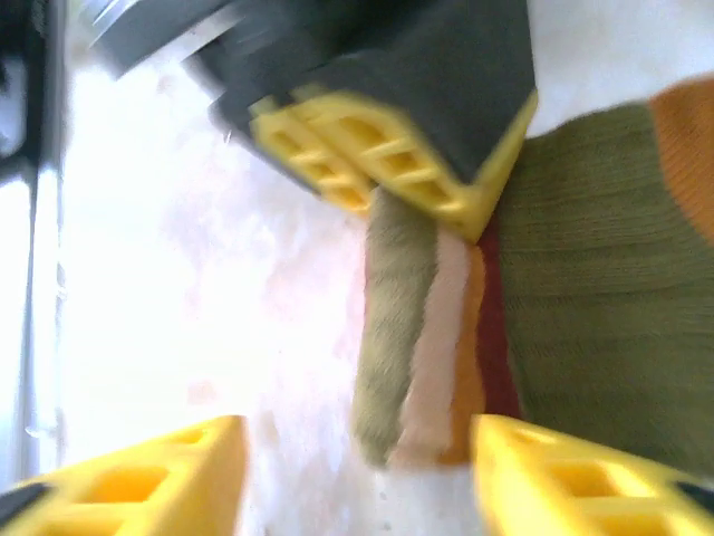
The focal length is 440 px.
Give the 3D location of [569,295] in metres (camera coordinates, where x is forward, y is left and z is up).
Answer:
(0.121, -0.059, -0.006)

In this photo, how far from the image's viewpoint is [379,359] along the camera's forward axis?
0.11 metres

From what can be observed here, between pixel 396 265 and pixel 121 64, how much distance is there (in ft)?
0.25

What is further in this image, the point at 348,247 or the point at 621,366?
the point at 348,247

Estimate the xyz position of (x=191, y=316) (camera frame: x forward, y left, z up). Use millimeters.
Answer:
(161, 61, -16)

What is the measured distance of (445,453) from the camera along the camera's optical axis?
10.5 centimetres

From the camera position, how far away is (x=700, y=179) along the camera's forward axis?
11.6cm

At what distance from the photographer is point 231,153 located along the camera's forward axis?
0.17 m

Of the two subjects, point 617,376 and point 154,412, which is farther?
point 154,412

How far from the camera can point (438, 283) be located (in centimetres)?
11.0

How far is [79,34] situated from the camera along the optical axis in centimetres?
22.7

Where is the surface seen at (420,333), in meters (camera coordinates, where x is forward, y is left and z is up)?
(0.105, -0.015, -0.014)

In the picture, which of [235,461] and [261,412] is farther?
[261,412]

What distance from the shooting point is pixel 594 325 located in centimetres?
11.7

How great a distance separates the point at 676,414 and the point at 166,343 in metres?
0.16

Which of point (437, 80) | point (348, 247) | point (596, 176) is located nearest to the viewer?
point (437, 80)

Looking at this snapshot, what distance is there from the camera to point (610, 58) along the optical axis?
13.9 centimetres

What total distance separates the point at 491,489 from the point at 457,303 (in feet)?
0.15

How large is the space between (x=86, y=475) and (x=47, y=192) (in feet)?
0.60

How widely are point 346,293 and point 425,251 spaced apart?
0.04 metres

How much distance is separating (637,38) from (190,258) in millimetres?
170

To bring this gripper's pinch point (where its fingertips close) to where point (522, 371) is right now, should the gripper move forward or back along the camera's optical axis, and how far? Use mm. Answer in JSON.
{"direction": "forward", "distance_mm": 27}

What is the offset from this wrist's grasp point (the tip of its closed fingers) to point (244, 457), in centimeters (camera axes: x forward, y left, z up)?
(0.1, 2.5, -0.5)

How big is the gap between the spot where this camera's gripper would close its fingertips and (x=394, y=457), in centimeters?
1.4

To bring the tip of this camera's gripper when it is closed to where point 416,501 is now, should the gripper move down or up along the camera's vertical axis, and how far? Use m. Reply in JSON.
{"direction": "down", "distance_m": 0.029}

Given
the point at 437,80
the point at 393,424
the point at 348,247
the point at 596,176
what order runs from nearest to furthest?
the point at 437,80 → the point at 393,424 → the point at 596,176 → the point at 348,247

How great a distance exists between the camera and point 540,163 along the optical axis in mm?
133
